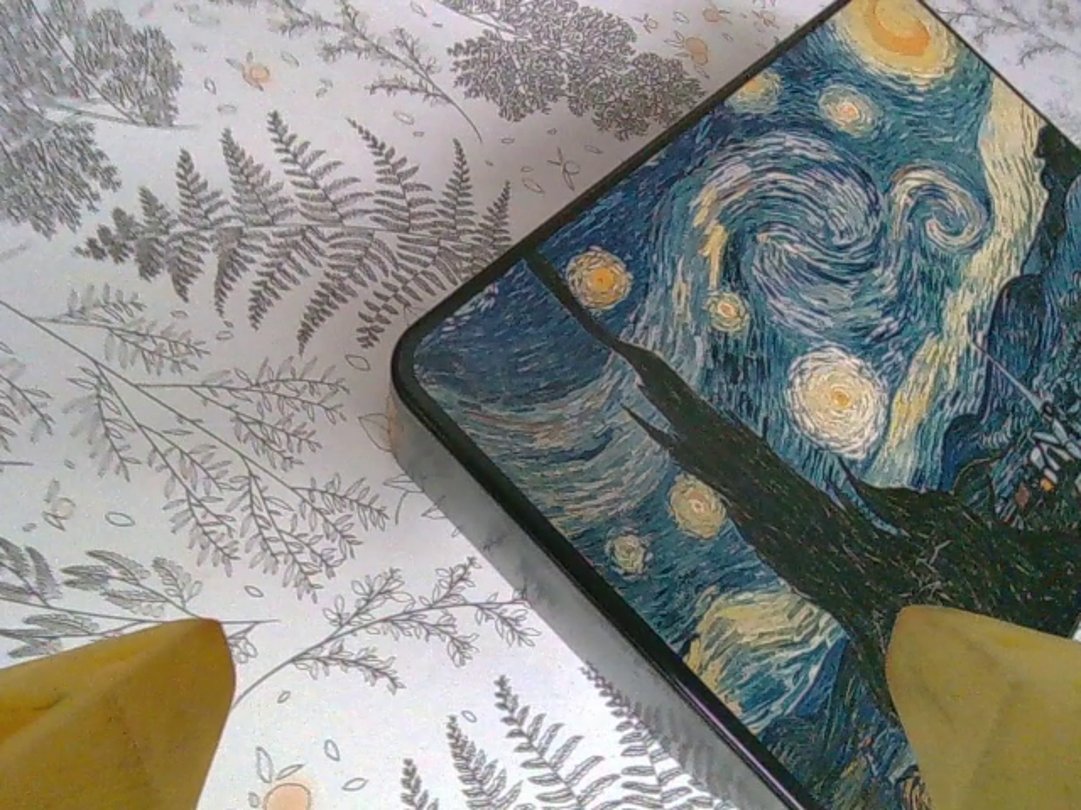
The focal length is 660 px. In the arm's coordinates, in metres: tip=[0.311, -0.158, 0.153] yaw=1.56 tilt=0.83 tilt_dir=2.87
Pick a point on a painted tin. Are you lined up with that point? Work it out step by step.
Painted tin: at (811, 338)
Where the gripper would land if lowered straight down: (448, 642)
Error right in the picture ~ 0.089 m
Error up in the picture ~ 0.079 m
Picture right, in the arm's axes = (cos(yaw), sin(yaw)) = (cos(1.56), sin(1.56)) = (0.011, 1.000)
Picture up, in the arm's axes = (-sin(yaw), cos(yaw)) = (-1.000, 0.011)
Move = error right * picture right + error up * picture up = 0.089 * (0.011, 1.000) + 0.079 * (-1.000, 0.011) = (-0.078, 0.090) m
New position = tip + move = (0.311, -0.158) + (-0.078, 0.090) = (0.233, -0.068) m
Length of the move = sqrt((-0.078)**2 + 0.090**2) = 0.119 m
Lined up (within 0.02 m)? 0.119 >= 0.02, so no
